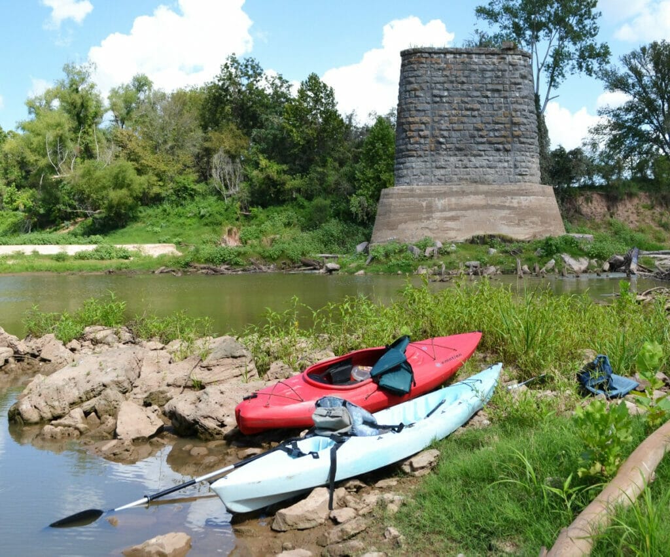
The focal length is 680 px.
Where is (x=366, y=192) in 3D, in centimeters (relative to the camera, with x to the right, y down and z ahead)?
(114, -316, 2480)

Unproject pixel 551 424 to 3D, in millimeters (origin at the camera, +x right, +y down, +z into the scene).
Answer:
(1550, 1045, 4832)

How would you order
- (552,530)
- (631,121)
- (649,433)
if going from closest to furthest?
(552,530)
(649,433)
(631,121)

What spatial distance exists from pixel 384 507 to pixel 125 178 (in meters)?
26.8

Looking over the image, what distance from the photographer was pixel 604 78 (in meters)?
27.3

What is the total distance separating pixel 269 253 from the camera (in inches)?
862

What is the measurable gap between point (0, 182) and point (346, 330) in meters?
36.1

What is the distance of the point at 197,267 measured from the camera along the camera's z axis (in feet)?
69.6

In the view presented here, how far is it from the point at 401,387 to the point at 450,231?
13889 mm

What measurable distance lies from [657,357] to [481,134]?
637 inches

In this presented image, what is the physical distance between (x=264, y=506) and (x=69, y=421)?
2684 mm

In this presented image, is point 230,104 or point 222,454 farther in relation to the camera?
point 230,104

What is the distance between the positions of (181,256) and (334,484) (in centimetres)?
1870

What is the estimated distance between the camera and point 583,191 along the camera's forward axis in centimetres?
2634

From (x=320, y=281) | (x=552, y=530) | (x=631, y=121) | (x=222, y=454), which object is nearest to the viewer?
(x=552, y=530)

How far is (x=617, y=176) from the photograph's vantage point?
26891 millimetres

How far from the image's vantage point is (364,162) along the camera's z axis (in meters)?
26.1

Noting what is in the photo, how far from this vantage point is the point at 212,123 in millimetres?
33656

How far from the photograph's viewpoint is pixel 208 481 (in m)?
5.14

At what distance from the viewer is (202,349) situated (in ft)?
26.5

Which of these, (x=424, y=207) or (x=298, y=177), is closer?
(x=424, y=207)

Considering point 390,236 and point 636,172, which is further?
point 636,172

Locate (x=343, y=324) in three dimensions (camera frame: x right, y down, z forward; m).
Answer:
(0.10, 0.56, 8.24)
